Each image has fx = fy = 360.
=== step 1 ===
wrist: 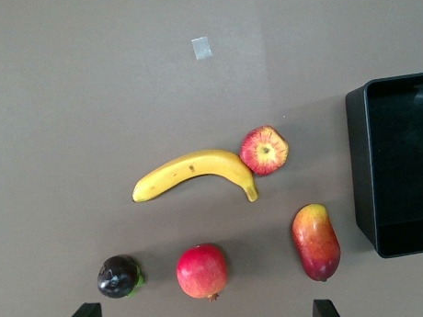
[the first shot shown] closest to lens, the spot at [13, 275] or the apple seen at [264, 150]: The apple seen at [264, 150].
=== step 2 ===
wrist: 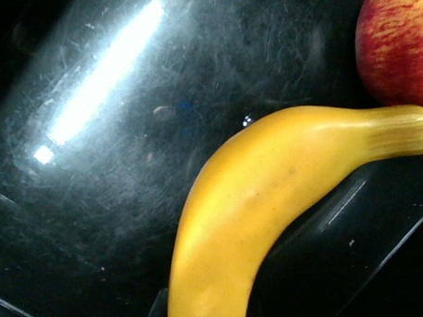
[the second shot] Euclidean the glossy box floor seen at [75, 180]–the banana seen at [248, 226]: 10 centimeters.
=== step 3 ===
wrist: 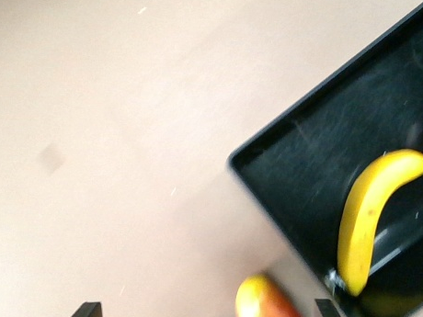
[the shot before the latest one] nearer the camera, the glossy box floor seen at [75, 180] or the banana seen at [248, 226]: The banana.
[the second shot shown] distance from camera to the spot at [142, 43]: 17 centimeters.
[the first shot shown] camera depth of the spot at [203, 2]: 53 centimeters.
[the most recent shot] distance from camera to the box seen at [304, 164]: 44 centimeters.
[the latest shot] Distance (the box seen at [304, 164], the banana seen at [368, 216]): 10 centimeters.
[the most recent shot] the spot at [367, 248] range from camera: 40 centimeters.
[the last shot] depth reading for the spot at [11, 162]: 47 centimeters.
